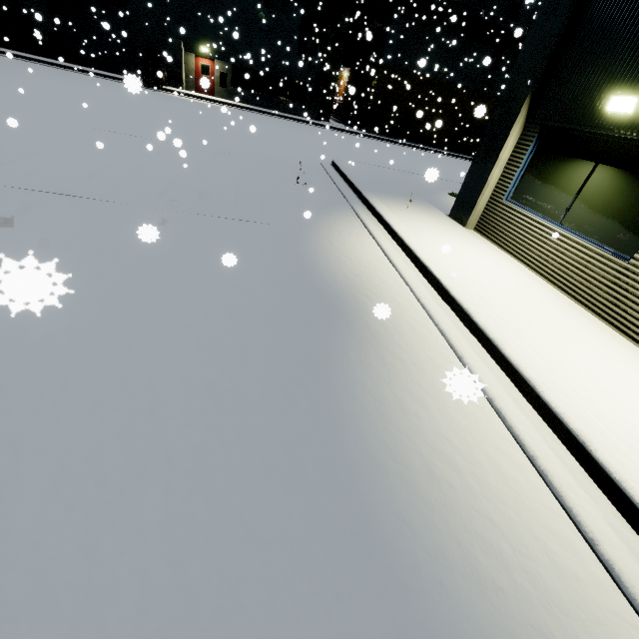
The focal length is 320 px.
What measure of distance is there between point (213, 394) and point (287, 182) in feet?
26.2

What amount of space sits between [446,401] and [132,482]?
9.03ft

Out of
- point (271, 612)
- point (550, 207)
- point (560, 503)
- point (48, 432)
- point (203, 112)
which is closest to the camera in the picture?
point (271, 612)

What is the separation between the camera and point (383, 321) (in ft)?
13.8

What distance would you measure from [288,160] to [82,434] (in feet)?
38.8

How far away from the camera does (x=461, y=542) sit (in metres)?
2.15

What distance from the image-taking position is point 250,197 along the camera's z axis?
736cm

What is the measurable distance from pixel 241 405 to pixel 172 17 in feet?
102

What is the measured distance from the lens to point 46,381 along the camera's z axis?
2.50m

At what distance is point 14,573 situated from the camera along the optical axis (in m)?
1.60

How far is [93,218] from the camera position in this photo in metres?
4.91

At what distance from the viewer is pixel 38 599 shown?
155 centimetres

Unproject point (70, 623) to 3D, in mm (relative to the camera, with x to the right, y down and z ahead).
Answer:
(-1173, 1431, 1504)

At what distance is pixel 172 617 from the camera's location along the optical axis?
1.59m

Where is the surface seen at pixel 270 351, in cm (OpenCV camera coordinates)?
(-51, 33, 329)

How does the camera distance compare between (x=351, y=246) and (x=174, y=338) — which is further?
(x=351, y=246)

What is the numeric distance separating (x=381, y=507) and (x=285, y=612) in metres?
0.86

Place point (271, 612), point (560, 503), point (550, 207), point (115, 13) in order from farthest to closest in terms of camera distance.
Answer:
1. point (115, 13)
2. point (550, 207)
3. point (560, 503)
4. point (271, 612)

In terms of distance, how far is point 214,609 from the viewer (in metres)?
1.64

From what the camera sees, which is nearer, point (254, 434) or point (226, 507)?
point (226, 507)

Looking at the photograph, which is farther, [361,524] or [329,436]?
[329,436]

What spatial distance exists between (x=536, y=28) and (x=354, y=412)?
28.0 feet

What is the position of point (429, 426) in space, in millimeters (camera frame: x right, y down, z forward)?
(1004, 976, 2906)
